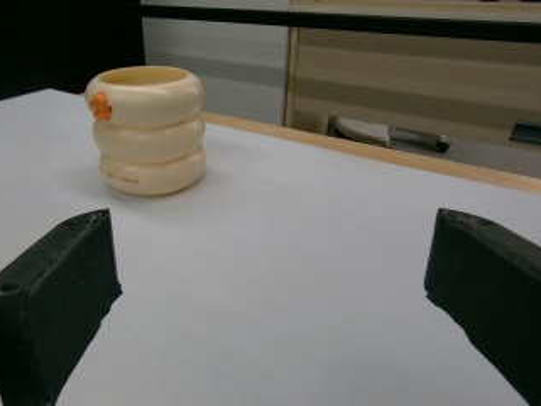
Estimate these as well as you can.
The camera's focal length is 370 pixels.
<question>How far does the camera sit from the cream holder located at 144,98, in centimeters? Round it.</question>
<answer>about 29 centimeters</answer>
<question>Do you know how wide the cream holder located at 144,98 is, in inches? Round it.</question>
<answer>about 4 inches</answer>
